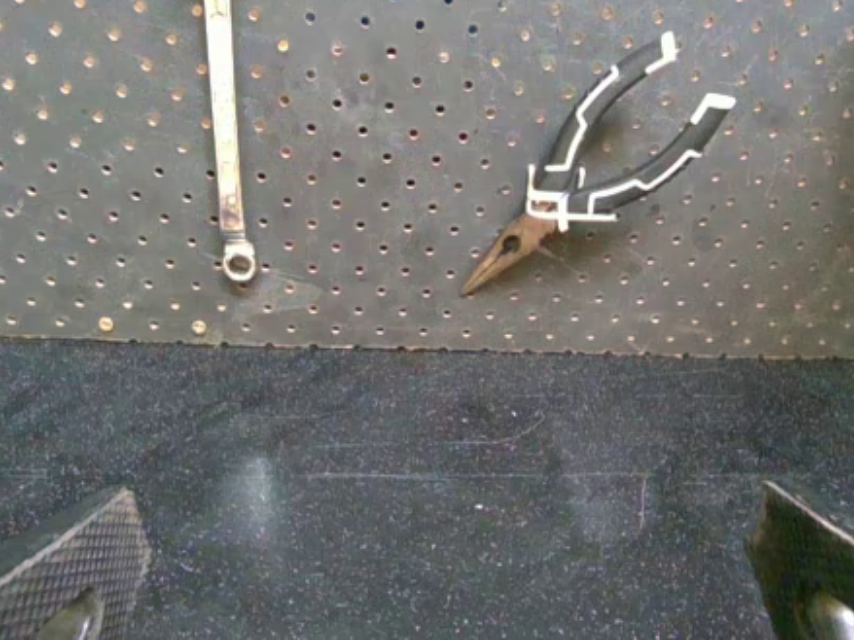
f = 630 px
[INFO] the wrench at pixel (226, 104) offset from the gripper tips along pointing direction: 23.5 cm
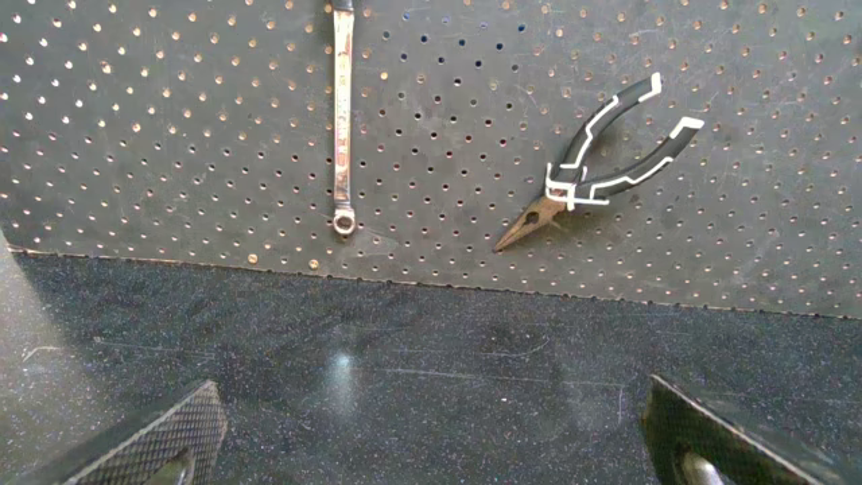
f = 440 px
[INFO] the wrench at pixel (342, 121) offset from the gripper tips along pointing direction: 24.5 cm
